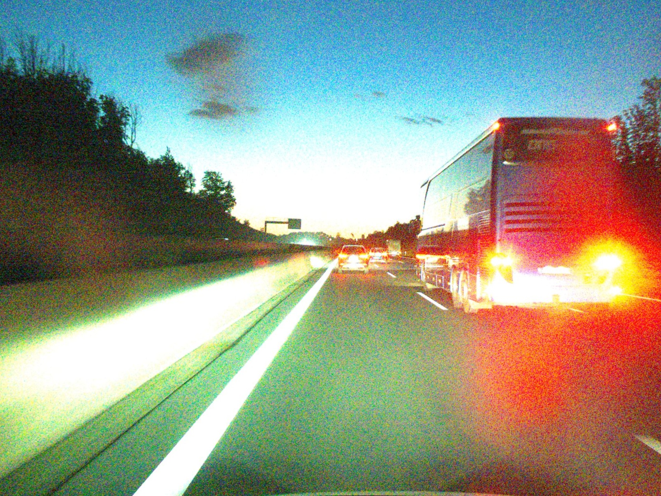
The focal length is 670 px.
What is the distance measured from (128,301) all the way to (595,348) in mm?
6884

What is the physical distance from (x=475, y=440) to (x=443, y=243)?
571 inches

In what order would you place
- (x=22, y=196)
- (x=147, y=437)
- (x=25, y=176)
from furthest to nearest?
(x=25, y=176)
(x=22, y=196)
(x=147, y=437)

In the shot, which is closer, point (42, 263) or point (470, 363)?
point (470, 363)

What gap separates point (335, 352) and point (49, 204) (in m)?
64.2

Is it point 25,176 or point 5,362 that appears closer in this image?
point 5,362

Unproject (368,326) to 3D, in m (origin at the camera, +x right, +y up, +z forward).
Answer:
(0.73, -1.42, 12.63)

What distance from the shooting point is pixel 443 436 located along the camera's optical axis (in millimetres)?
5358

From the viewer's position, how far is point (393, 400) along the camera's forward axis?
261 inches

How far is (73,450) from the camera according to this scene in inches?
199

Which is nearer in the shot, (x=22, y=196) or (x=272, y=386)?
(x=272, y=386)

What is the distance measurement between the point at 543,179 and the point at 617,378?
4.85 metres

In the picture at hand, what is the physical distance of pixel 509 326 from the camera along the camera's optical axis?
1276 centimetres

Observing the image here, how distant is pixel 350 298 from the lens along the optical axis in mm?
19009

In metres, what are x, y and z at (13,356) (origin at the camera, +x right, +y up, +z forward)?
(-2.32, -0.76, 5.01)

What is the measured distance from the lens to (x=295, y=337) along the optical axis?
1099cm

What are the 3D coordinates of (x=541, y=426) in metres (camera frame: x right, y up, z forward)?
(1.82, -1.47, 5.68)

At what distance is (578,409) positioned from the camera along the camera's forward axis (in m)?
6.24

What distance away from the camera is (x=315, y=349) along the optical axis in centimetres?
986

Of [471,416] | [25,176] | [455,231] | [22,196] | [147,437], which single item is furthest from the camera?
[25,176]

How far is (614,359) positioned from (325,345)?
13.5 ft

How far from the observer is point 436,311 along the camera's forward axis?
15.9 meters

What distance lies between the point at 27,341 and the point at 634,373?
269 inches
